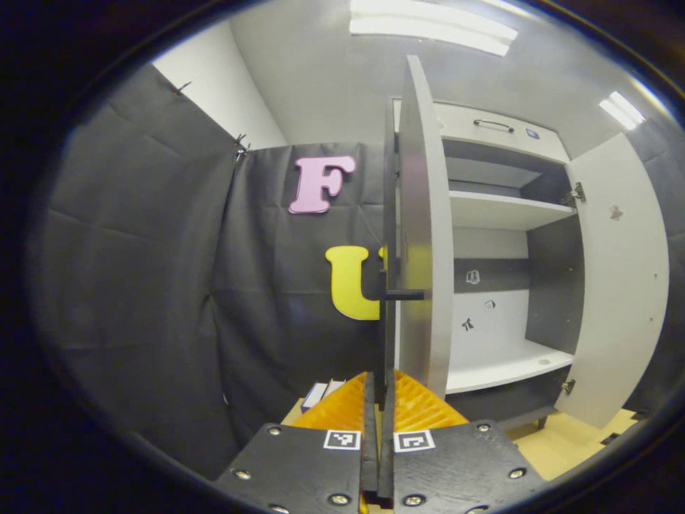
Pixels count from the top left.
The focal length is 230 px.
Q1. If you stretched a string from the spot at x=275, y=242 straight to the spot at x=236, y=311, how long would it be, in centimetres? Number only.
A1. 35.2

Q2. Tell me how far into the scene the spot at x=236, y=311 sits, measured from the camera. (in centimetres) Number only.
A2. 83.0

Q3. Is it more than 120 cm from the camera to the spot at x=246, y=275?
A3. nope

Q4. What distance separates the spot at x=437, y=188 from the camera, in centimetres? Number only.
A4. 14.0

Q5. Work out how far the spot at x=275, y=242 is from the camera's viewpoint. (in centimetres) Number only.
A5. 87.2

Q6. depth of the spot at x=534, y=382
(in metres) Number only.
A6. 0.425

